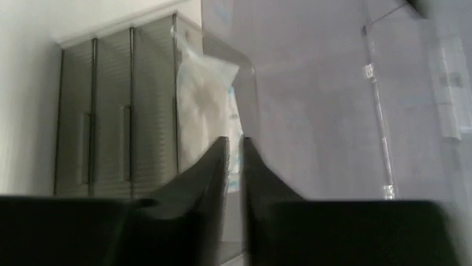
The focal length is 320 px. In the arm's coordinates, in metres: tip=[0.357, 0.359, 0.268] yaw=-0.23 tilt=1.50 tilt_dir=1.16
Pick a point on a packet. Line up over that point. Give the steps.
Packet: pixel (206, 96)
Spot straight below the gripper: left of the image
Error right in the image ≈ 0.096 m
Error up in the image ≈ 0.093 m
Image right, in the arm's axes = (cos(yaw), sin(yaw)) = (cos(-0.23), sin(-0.23)) = (0.974, -0.228)
Image up, in the arm's axes = (-sin(yaw), cos(yaw)) = (0.228, 0.974)
Move = error right × image right + error up × image up = 0.096 × (0.974, -0.228) + 0.093 × (0.228, 0.974) = (0.115, 0.069) m
New position = tip + move = (0.357, 0.359) + (0.115, 0.069) = (0.472, 0.428) m
Distance to move = √(0.115² + 0.069²) = 0.134 m
Lined up before the move (within 0.02 m)? 0.134 ≥ 0.02, so no
